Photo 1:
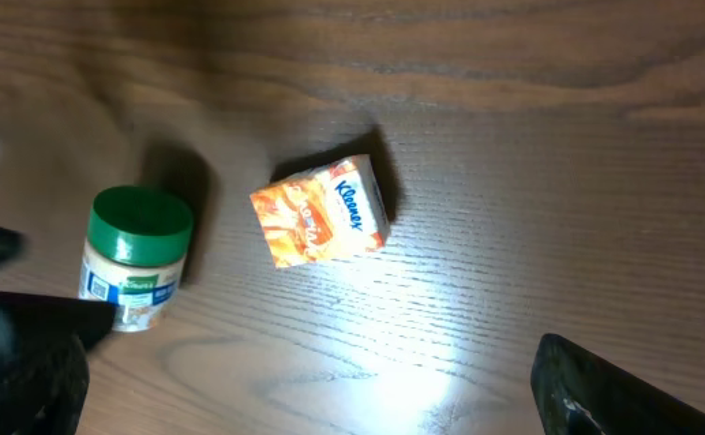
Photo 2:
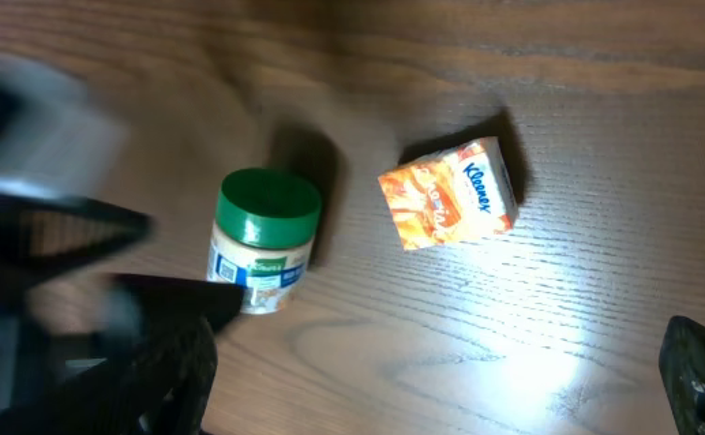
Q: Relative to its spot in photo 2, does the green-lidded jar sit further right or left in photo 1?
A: left
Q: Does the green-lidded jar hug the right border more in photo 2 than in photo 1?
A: yes
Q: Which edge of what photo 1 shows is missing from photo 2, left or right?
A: right
